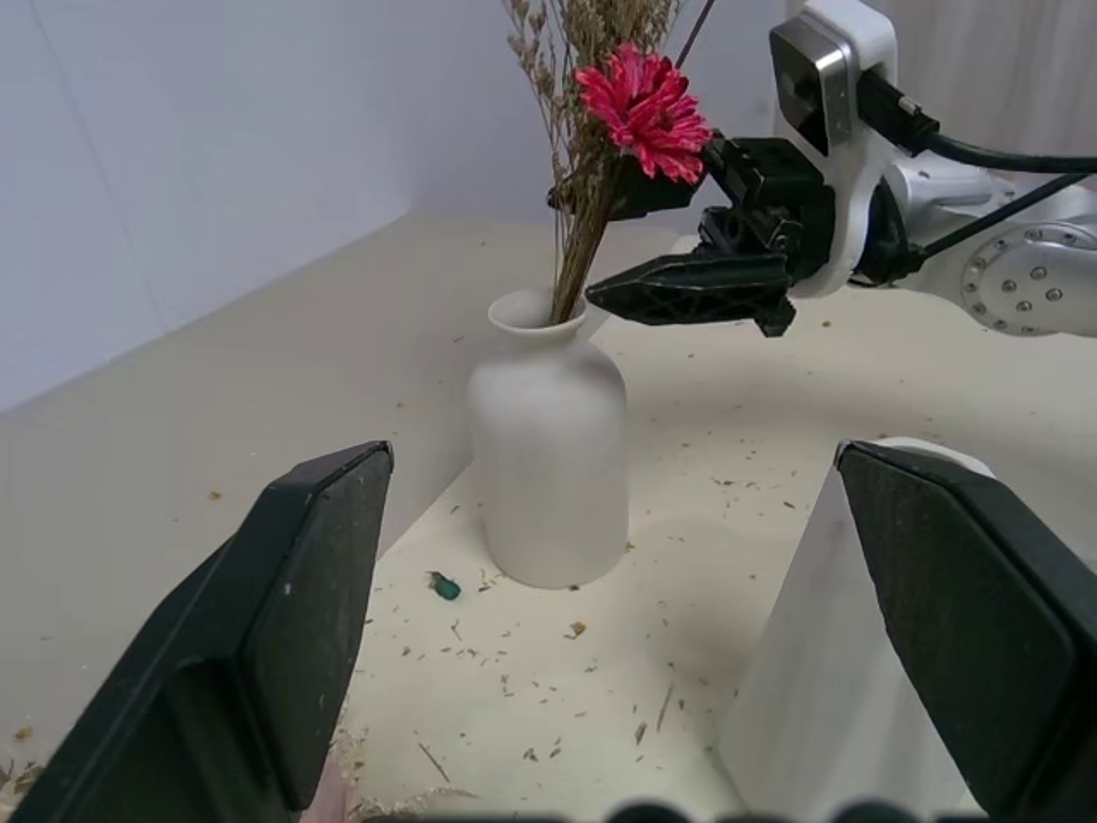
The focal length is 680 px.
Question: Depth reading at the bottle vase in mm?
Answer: 296

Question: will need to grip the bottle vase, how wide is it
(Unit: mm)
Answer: 73

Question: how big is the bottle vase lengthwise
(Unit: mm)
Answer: 151

